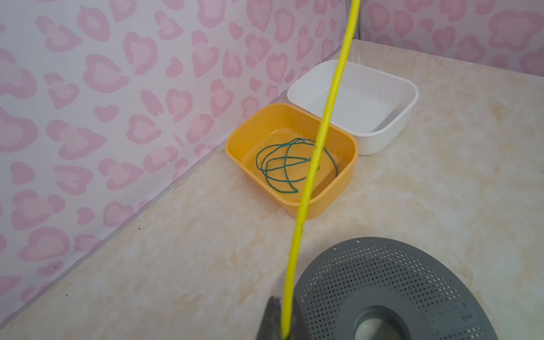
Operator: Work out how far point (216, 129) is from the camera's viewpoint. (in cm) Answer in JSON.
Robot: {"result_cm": 61.6}
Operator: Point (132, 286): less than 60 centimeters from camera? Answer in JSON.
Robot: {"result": true}
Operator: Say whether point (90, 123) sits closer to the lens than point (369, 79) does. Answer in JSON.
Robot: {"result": true}
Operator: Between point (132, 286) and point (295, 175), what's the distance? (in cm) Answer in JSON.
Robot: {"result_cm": 34.0}
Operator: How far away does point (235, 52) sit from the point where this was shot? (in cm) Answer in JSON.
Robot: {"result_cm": 56.6}
